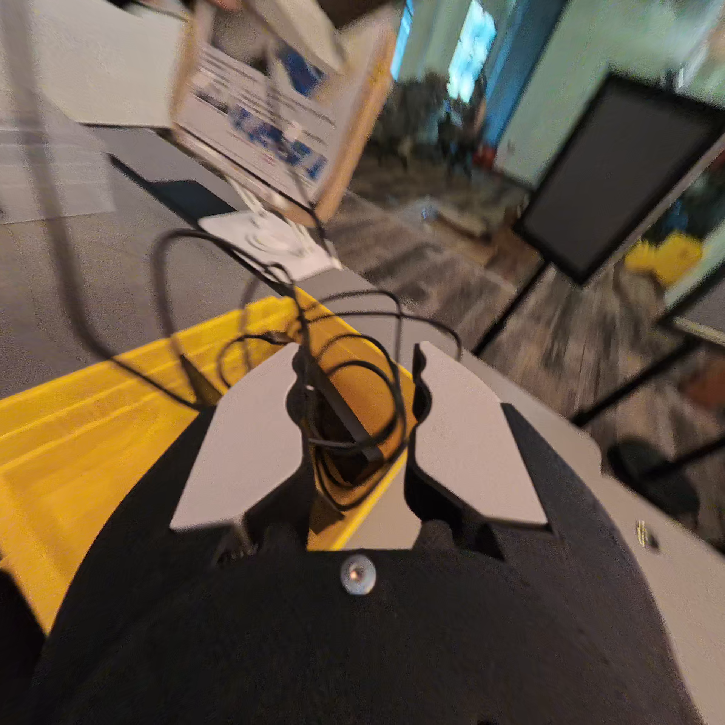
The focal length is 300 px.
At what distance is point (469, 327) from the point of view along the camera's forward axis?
1960 millimetres

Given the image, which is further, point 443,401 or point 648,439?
point 648,439

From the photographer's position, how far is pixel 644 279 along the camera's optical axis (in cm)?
392.2

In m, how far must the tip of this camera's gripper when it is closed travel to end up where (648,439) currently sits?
2.300

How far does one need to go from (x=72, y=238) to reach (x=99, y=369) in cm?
37.5

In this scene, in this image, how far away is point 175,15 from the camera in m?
2.302

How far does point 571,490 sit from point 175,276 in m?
0.532

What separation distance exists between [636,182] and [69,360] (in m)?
0.910

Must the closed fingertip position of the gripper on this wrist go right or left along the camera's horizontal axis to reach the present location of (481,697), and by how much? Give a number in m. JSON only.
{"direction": "right", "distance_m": 0.016}

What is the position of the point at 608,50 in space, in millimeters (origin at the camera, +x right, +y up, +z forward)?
(3437, 4362, 4256)

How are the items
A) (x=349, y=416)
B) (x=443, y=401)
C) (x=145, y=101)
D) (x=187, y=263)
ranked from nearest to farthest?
(x=443, y=401) → (x=349, y=416) → (x=187, y=263) → (x=145, y=101)

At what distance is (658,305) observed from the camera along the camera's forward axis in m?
3.427

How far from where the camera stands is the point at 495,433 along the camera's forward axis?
0.271ft

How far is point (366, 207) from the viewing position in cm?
288.7

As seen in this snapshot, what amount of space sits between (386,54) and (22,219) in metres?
0.541

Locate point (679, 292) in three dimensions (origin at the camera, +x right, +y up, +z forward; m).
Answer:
(3.547, 0.780, 3.404)

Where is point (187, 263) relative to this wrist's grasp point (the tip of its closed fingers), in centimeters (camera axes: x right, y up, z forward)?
(-27.7, 15.1, 33.9)

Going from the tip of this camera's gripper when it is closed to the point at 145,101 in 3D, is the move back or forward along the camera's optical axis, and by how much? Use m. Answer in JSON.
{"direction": "forward", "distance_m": 2.290}

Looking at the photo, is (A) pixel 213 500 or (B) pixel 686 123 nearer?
(A) pixel 213 500

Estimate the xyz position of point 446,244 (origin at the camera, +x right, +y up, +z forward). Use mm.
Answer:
(783, 1094, 2821)

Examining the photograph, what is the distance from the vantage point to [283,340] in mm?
348

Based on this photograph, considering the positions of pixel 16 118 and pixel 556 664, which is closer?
pixel 556 664

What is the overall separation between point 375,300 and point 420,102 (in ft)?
15.036

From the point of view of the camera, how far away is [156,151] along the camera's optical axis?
712 millimetres

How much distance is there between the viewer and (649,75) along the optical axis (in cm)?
415.4

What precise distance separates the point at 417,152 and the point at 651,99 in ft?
17.252

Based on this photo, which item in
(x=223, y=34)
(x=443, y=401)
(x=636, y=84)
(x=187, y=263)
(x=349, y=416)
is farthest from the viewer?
(x=636, y=84)
